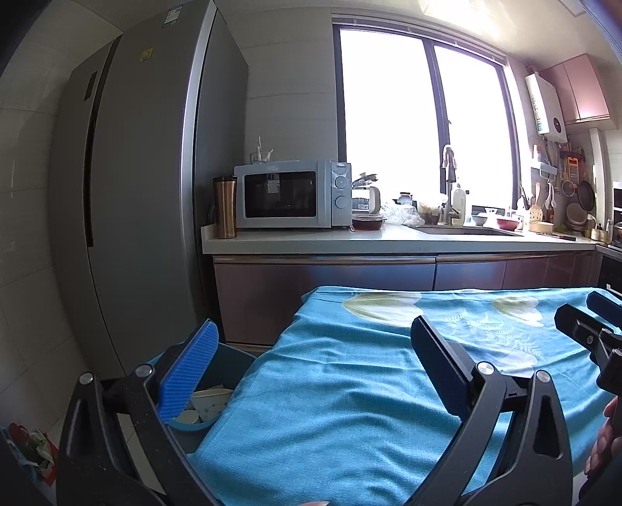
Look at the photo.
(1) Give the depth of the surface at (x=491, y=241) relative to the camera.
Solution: 675 mm
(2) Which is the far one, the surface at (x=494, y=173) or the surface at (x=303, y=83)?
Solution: the surface at (x=494, y=173)
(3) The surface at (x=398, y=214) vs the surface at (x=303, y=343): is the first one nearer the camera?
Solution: no
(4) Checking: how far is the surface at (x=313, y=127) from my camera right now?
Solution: 1134 mm
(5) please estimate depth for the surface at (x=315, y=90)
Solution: 1088 mm
